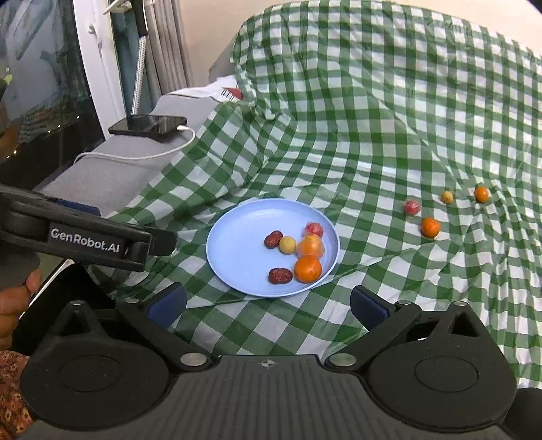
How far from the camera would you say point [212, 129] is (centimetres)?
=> approx. 49.4 cm
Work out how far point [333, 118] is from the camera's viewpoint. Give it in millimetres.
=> approx. 601 mm
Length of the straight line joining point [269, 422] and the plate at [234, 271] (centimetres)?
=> approx. 33.5 cm
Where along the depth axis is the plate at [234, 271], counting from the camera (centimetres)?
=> approx. 36.7 cm
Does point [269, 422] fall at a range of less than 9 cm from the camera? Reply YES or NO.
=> YES
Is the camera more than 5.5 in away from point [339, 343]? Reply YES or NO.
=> YES
